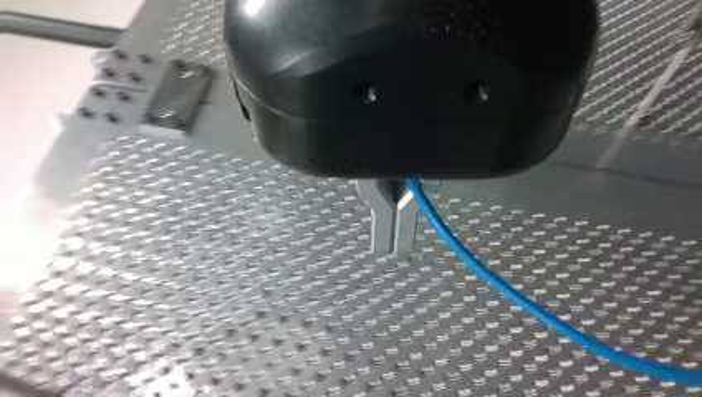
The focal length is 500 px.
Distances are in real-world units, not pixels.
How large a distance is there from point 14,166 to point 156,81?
0.544ft

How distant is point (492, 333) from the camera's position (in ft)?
1.386

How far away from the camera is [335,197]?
19.18 inches

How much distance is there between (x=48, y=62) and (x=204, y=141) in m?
0.250

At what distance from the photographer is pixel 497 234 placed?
0.472m

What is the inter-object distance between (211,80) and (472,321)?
379 mm

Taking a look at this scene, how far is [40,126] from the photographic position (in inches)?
21.24

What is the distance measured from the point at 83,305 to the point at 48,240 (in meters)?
0.077

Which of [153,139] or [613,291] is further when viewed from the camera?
[153,139]

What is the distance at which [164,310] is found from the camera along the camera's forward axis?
424mm

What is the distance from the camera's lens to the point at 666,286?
44.8 centimetres

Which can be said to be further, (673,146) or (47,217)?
(673,146)

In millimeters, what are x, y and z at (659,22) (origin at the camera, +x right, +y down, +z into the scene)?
(388, -246, 644)

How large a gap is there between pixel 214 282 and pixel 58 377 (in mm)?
136

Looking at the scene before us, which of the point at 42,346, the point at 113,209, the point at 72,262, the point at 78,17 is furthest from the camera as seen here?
the point at 78,17

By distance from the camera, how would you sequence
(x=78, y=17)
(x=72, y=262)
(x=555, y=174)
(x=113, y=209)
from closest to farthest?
(x=72, y=262)
(x=113, y=209)
(x=555, y=174)
(x=78, y=17)

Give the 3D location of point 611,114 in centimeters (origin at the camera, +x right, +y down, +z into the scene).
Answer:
(28.1, -10.9, 55.6)

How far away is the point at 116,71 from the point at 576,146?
19.96 inches

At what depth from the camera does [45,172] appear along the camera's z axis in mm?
491

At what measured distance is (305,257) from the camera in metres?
0.453

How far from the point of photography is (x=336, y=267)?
0.449 metres

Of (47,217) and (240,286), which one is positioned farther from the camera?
(47,217)

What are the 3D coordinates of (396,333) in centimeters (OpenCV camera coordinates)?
(3.3, 9.9, 41.9)
